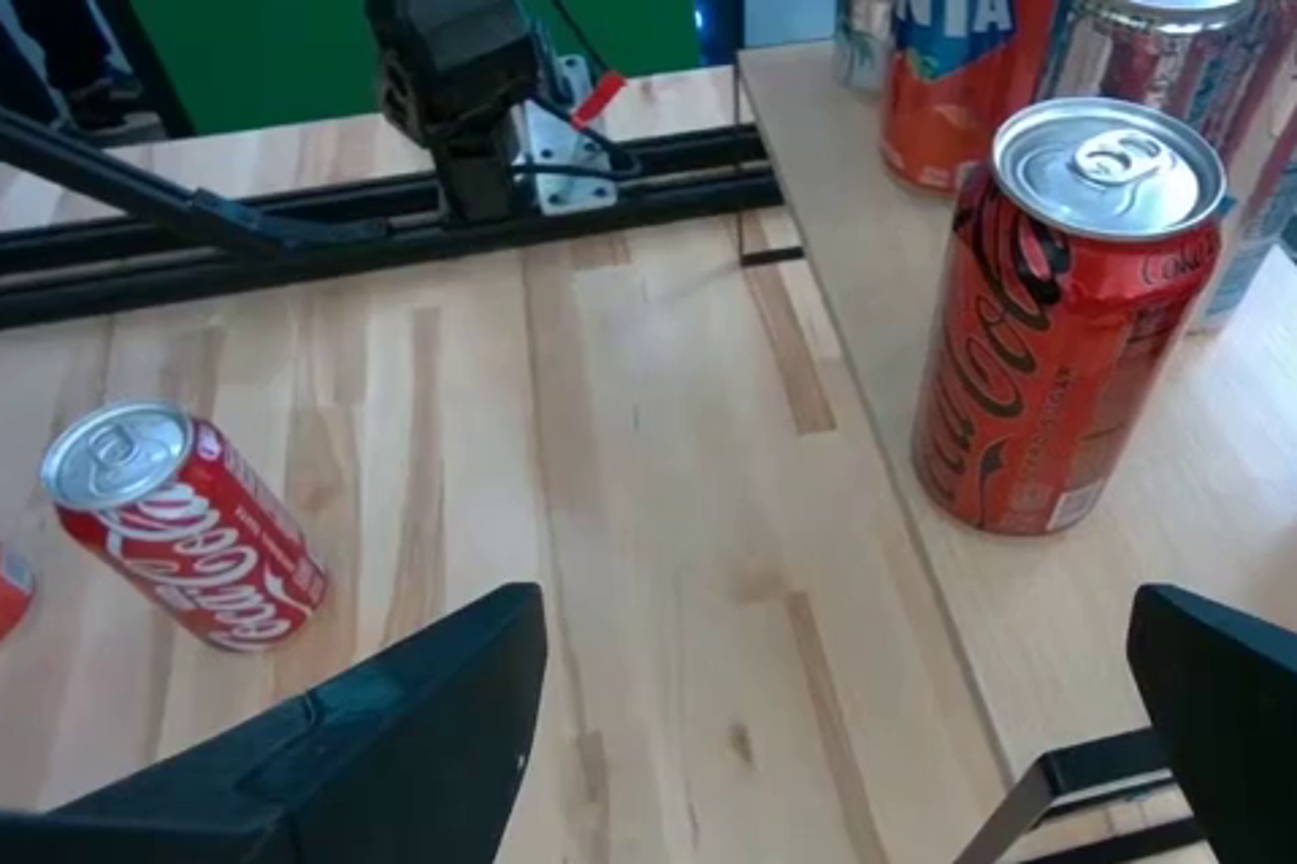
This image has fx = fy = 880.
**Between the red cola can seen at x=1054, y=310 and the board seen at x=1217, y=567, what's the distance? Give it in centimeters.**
Around 12.8 cm

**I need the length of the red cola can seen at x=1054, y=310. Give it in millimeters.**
Around 126 mm

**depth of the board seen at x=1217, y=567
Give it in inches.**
Around 11.1 in

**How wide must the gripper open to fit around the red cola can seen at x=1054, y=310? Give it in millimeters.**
Around 59 mm

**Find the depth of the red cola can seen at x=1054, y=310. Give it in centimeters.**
Around 20.3 cm

